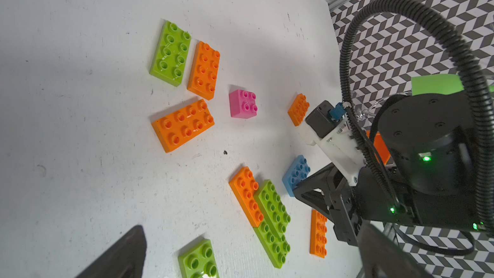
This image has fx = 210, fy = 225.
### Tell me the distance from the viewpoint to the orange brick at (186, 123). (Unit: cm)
Roughly 22.6 centimetres from the viewpoint.

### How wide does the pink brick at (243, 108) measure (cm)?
3.5 centimetres wide.

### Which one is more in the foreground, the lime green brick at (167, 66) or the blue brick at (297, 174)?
Looks like the lime green brick.

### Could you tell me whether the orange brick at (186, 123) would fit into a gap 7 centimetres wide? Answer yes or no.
Yes

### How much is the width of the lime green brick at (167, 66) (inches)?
It measures about 1.2 inches.

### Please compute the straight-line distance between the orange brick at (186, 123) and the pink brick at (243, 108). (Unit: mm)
I get 83 millimetres.

